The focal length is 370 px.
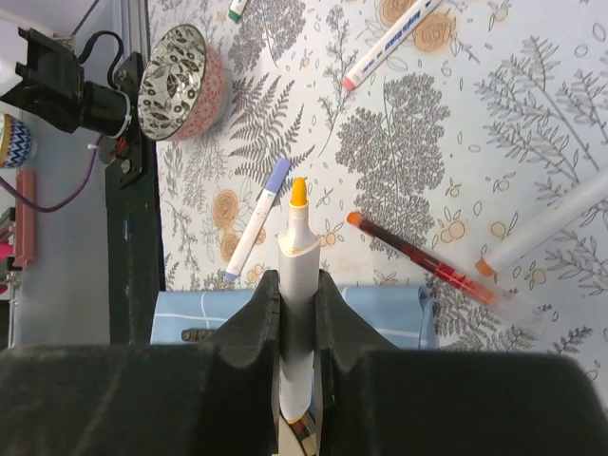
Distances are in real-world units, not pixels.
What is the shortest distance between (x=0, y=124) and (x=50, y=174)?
133mm

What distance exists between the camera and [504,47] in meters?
0.230

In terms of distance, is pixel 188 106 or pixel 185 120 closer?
pixel 185 120

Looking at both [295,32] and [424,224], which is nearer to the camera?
[424,224]

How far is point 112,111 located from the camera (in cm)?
48.5

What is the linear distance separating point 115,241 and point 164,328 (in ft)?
0.612

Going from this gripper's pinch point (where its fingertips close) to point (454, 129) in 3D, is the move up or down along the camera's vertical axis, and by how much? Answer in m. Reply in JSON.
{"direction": "up", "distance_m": 0.086}

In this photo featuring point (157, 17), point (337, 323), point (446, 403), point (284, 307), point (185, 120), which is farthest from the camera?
point (157, 17)

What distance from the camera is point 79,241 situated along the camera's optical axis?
59.6 centimetres

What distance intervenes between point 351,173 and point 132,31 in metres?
0.486

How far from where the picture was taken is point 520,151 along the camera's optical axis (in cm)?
21.8

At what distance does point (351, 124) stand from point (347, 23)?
3.56 inches

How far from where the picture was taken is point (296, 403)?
139 millimetres

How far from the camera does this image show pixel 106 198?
0.548 m

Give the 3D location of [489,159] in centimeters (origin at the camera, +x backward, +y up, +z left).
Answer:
(-22.8, 4.5, -11.4)

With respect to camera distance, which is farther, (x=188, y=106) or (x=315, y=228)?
(x=188, y=106)

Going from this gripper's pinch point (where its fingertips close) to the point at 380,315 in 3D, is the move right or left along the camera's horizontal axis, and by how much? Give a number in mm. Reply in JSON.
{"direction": "right", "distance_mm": 52}

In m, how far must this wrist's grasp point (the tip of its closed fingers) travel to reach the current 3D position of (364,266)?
0.132

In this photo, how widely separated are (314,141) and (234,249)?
130 millimetres

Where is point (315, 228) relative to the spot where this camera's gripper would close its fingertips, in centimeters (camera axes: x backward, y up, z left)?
(-15.5, 2.2, -1.1)

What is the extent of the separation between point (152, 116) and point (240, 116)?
10.3 centimetres

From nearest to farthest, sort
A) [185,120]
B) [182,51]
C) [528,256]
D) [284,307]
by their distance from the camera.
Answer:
[284,307], [528,256], [185,120], [182,51]

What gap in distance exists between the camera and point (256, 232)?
0.341 metres

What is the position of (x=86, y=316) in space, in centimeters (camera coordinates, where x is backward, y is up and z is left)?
(-54.8, -12.5, 32.2)

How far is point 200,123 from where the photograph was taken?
1.172ft

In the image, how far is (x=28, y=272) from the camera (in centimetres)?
73.7

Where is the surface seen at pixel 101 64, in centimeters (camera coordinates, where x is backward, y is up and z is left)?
(-63.5, 28.9, 34.9)
